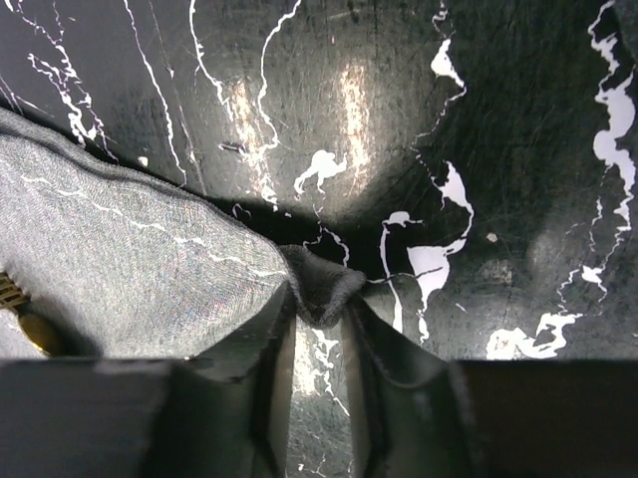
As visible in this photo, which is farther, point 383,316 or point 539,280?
point 383,316

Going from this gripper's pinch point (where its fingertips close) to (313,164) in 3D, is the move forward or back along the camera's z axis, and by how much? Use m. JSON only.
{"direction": "back", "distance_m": 0.020}

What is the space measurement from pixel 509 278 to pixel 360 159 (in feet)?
0.194

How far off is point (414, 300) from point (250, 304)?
3.03 inches

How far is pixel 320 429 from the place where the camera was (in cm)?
21.0

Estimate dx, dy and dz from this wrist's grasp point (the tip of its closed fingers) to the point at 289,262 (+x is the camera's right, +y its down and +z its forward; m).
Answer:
(-0.011, -0.012, 0.003)

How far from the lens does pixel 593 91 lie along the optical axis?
0.089m

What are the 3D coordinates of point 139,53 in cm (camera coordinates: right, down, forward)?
(-6.5, -6.7, 13.6)

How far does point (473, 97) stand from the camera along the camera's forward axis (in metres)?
0.100

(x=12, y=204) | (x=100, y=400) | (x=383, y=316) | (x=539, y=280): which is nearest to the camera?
(x=100, y=400)

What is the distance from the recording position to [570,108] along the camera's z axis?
9.2cm

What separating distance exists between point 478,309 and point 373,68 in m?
0.084

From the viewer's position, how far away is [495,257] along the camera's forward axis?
0.391 feet

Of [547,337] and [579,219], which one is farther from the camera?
[547,337]

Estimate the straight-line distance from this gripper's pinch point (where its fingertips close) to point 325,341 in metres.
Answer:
0.032

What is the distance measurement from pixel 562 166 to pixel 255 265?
0.114 m

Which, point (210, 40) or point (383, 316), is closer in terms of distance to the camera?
point (210, 40)

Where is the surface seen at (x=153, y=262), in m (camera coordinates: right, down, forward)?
(-0.085, 0.010, 0.195)

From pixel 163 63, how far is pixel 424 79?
8.9 cm

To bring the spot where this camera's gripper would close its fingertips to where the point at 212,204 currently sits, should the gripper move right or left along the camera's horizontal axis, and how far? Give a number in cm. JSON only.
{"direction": "left", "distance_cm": 4.3}

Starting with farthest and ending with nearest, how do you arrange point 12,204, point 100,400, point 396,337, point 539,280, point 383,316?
1. point 12,204
2. point 383,316
3. point 539,280
4. point 396,337
5. point 100,400

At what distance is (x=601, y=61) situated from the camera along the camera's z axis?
3.36 inches

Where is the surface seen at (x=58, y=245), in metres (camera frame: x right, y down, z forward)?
(-0.155, 0.001, 0.226)

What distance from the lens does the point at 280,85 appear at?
4.72 inches

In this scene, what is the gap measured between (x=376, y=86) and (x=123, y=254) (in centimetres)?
16.0

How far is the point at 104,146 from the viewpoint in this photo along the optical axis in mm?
168

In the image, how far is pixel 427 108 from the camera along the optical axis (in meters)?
0.106
